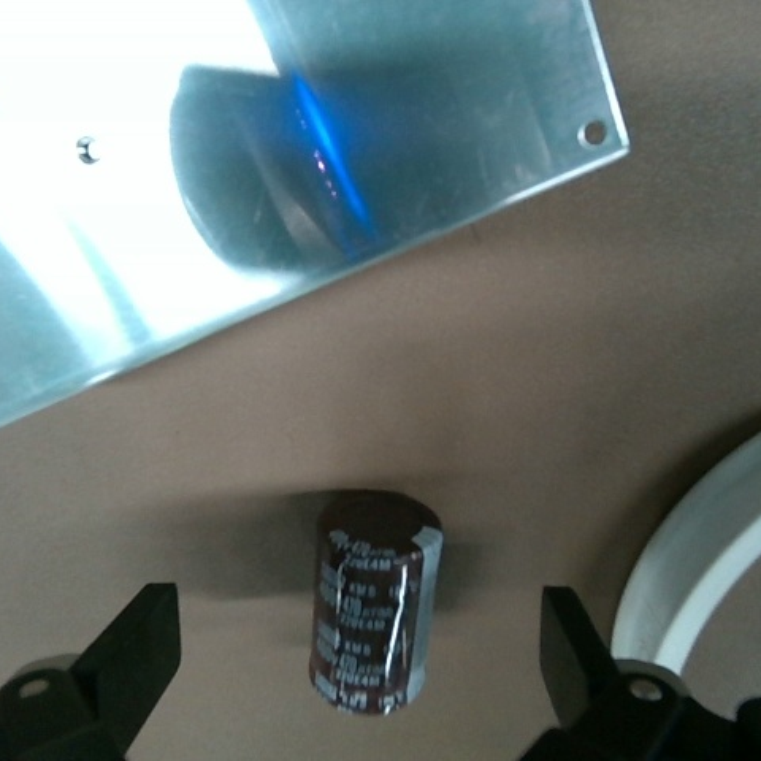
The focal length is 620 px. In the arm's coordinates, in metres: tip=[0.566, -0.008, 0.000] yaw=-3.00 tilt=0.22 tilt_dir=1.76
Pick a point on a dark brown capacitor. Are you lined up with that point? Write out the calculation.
Dark brown capacitor: at (370, 601)
Spot straight below the gripper: (359, 619)
Gap right in the image: about 0.004 m
Gap up in the image: about 0.021 m
Image right, in the arm's axes = (cos(yaw), sin(yaw)) = (cos(-3.00), sin(-3.00)) = (-0.990, -0.141)
Image up, in the arm's axes = (-sin(yaw), cos(yaw)) = (0.141, -0.990)
Move = gap right * image right + gap up * image up = 0.004 * (-0.990, -0.141) + 0.021 * (0.141, -0.990) = (-0.001, -0.021) m
New position = tip + move = (0.566, -0.008) + (-0.001, -0.021) = (0.565, -0.029) m
Length of the move = sqrt((-0.001)^2 + (-0.021)^2) = 0.021 m
Lined up (within 0.02 m)? 0.021 >= 0.02, so no
